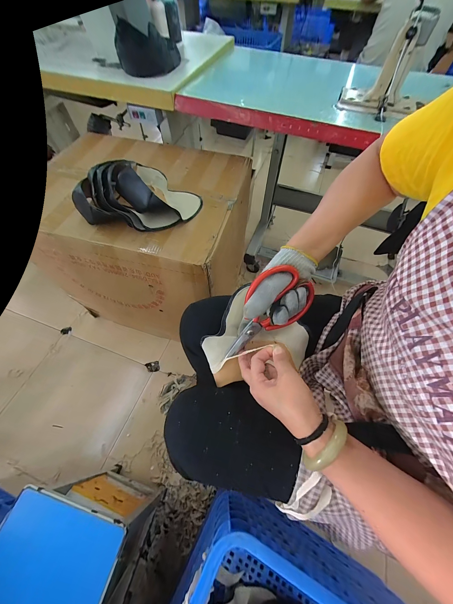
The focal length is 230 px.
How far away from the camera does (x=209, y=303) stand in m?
0.439

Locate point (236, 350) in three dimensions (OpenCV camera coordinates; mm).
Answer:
(17, 80, 376)

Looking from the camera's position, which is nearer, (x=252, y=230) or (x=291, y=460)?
(x=291, y=460)

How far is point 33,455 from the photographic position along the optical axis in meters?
0.841

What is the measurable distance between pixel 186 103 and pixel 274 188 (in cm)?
61.4

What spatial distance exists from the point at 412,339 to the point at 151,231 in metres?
0.560

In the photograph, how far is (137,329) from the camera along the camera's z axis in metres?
1.101

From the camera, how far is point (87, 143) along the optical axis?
780 mm

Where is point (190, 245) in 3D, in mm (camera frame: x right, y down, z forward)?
(-90, -141, 565)

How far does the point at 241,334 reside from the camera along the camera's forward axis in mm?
366

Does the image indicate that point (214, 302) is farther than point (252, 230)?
No

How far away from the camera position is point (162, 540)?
2.261 feet

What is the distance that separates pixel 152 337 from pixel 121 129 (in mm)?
896

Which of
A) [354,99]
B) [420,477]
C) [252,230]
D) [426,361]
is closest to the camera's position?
[426,361]

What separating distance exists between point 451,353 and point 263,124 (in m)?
0.738

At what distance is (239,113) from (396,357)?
752 millimetres

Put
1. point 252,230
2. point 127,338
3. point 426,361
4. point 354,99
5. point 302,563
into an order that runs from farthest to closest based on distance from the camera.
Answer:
point 252,230, point 127,338, point 354,99, point 302,563, point 426,361

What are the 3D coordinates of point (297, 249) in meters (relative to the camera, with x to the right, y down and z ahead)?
(0.105, -0.078, 0.334)

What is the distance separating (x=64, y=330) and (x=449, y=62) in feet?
9.443

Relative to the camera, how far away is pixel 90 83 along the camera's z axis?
710mm

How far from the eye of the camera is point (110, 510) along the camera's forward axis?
53.9 centimetres

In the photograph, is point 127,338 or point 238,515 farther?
point 127,338

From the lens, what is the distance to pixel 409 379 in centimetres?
20.7
